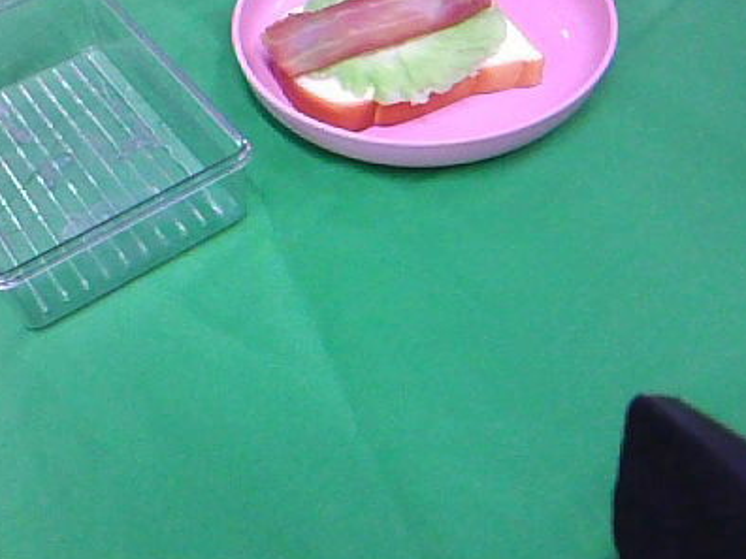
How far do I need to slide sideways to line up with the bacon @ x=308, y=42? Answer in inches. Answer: right 0.7 inches
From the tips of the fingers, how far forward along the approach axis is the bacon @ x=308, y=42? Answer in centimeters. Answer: approximately 41.3 centimeters
